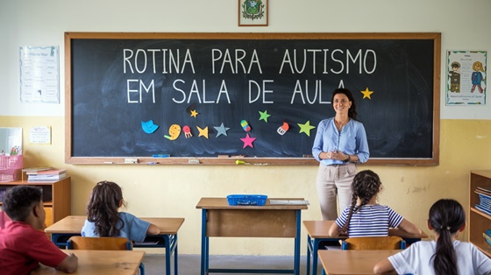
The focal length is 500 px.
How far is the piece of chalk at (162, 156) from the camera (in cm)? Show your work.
Endpoints: (152, 155), (170, 155)
Actual size ≈ 17.9 cm
Size in pixels = 170 - 152 = 18 px
Depth = focal length * actual size / size in pixels = 500 * 17.9 / 18 = 497.2 cm
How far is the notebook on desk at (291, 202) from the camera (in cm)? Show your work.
Endpoints: (269, 202), (308, 202)
Actual size ≈ 29.8 cm
Size in pixels = 308 - 269 = 39 px
Depth = focal length * actual size / size in pixels = 500 * 29.8 / 39 = 382.1 cm
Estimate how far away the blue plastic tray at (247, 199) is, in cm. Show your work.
Endpoints: (226, 199), (267, 199)
Actual size ≈ 29.5 cm
Size in pixels = 267 - 226 = 41 px
Depth = focal length * actual size / size in pixels = 500 * 29.5 / 41 = 359.8 cm
